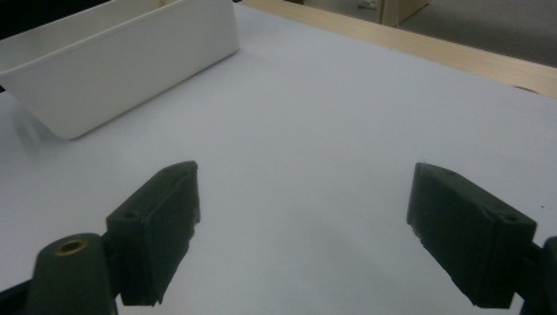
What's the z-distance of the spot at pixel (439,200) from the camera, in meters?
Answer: 0.080 meters
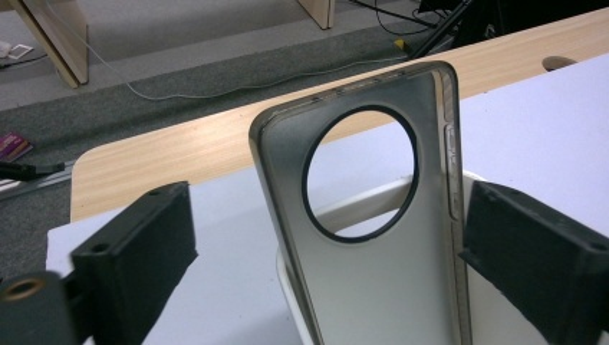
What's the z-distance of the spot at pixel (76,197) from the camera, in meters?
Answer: 0.272 meters
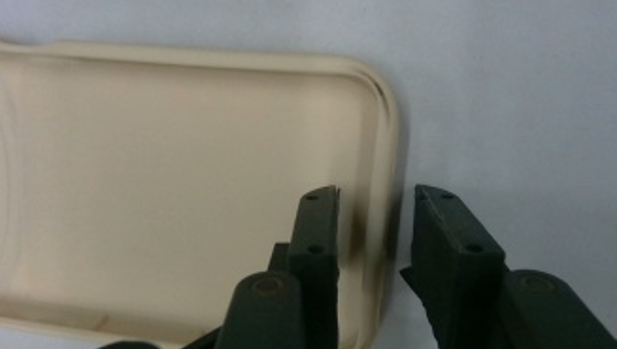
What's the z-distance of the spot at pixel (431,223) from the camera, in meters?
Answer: 0.079 meters
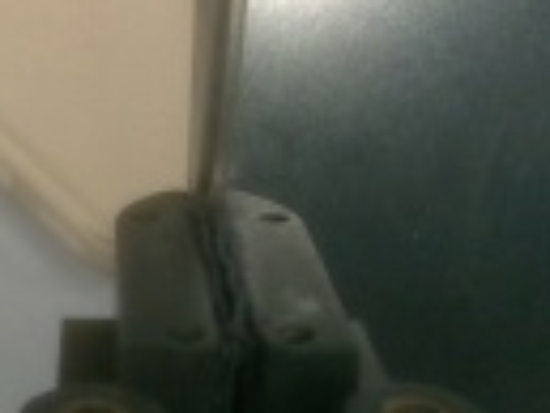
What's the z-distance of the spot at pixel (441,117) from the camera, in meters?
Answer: 0.114 meters
